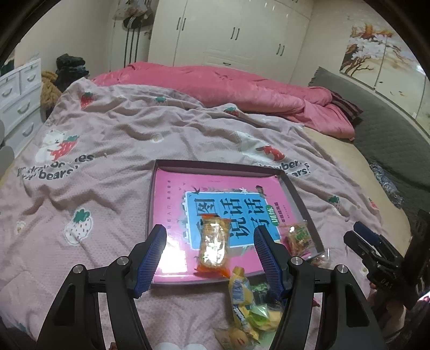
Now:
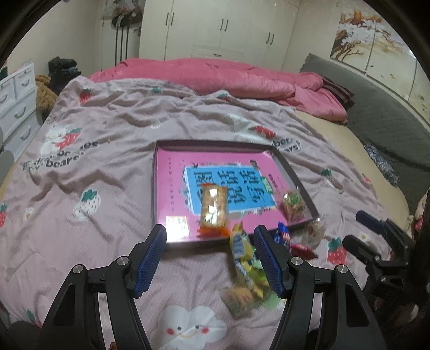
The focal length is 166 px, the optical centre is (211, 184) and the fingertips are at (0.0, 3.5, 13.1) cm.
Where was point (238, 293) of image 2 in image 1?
[233, 336]
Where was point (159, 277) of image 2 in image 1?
[152, 313]
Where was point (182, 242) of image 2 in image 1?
[177, 280]
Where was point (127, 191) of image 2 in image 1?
[121, 215]
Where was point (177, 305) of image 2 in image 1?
[170, 342]
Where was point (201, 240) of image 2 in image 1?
[199, 279]
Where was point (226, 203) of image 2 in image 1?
[228, 239]
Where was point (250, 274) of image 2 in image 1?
[247, 319]
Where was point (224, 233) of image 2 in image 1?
[223, 273]
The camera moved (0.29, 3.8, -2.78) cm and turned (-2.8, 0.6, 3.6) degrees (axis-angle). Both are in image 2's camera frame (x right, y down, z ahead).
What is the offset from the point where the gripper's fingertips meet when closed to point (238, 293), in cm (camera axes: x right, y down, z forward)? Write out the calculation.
In image 1: (233, 336)
Lens distortion: too large to triangulate
Depth ≈ 16.5 cm
Right of the camera ≈ 3.2 cm
Down from the camera ≈ 12.9 cm
From the fingertips = (right, down, depth) - fingertips = (3.2, 12.9, 16.5) - (0.0, 3.5, 13.1) = (3.2, 9.4, 3.4) cm
Between the fingers? no
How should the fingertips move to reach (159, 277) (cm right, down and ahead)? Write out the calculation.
In image 1: (152, 313)
Lens distortion: too large to triangulate
Depth ≈ 18.8 cm
Right of the camera ≈ -6.9 cm
Down from the camera ≈ 12.3 cm
From the fingertips = (right, down, depth) - fingertips = (-6.9, 12.3, 18.8) - (0.0, 3.5, 13.1) = (-6.9, 8.8, 5.7) cm
Between the fingers? no
